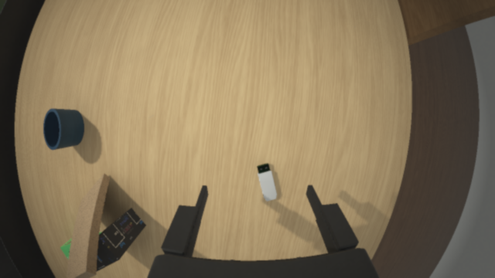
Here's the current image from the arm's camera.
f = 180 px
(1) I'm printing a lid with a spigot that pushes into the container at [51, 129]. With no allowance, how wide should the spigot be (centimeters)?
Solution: 4.9 centimeters
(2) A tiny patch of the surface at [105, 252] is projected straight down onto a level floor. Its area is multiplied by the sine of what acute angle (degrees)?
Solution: 90°
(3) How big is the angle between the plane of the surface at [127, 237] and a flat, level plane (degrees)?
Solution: 90°
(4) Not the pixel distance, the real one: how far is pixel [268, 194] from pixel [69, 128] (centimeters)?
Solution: 28.1 centimeters
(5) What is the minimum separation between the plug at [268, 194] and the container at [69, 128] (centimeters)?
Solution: 25.7 centimeters
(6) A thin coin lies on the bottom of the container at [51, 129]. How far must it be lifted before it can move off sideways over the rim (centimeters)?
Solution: 4.2 centimeters
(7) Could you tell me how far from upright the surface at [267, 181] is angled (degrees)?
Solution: 90°
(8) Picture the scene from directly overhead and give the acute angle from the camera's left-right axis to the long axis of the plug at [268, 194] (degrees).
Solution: 76°
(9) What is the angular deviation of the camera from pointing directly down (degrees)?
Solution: 7°
